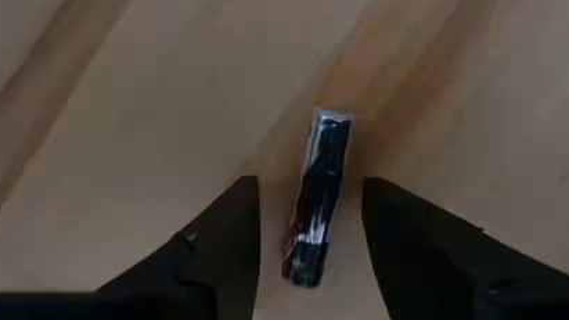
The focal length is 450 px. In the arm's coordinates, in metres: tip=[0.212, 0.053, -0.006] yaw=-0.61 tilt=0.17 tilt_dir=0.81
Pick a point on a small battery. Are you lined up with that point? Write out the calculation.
Small battery: at (317, 198)
Spot straight below the gripper: (311, 197)
Error right in the image ≈ 0.001 m
Error up in the image ≈ 0.000 m
Image right, in the arm's axes = (cos(yaw), sin(yaw)) = (cos(-0.61), sin(-0.61)) = (0.820, -0.573)
Image up, in the arm's axes = (-sin(yaw), cos(yaw)) = (0.573, 0.820)
Move = error right * image right + error up * image up = 0.001 * (0.820, -0.573) + 0.000 * (0.573, 0.820) = (0.001, -0.001) m
New position = tip + move = (0.212, 0.053) + (0.001, -0.001) = (0.213, 0.052) m
Length of the move = sqrt(0.001^2 + (-0.001)^2) = 0.001 m
Lined up (within 0.02 m)? 0.001 < 0.02, so yes
